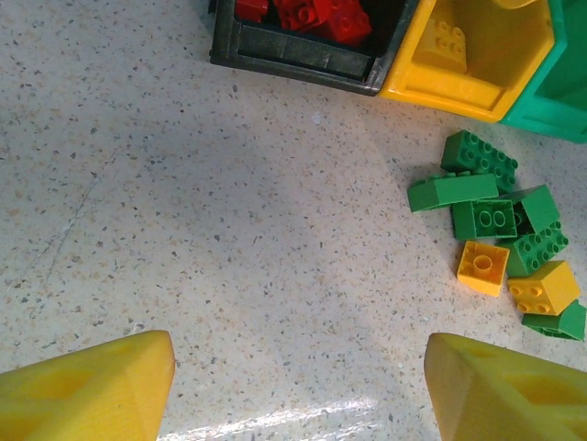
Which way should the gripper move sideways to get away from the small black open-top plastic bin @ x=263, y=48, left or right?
right
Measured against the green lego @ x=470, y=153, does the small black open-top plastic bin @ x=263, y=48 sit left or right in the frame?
left
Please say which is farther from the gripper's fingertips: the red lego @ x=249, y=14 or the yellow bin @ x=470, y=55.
the yellow bin
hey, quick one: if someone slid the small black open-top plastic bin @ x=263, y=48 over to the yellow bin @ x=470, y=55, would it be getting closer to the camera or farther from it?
farther
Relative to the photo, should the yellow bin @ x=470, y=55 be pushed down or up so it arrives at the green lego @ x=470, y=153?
down
